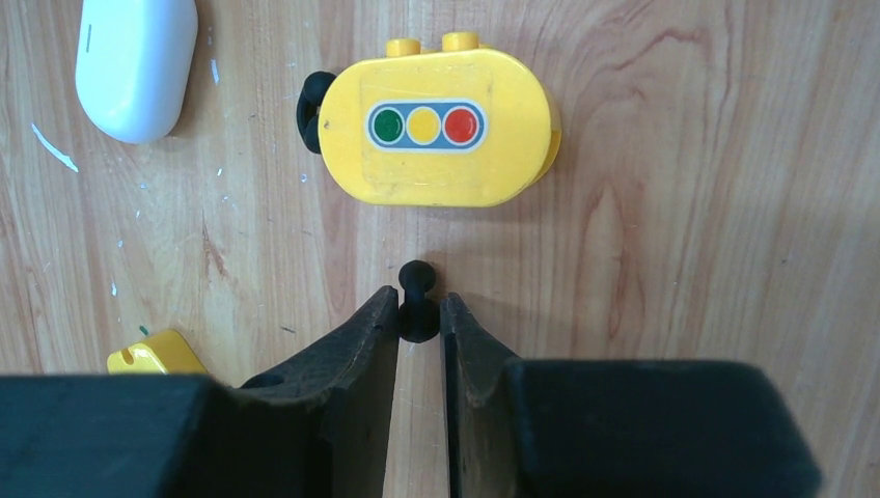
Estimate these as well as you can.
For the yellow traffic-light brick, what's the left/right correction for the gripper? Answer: 0.008m to the right.
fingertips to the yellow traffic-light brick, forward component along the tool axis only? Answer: 0.012m along the approach axis.
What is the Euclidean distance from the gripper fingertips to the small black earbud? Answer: That's about 0.004m.
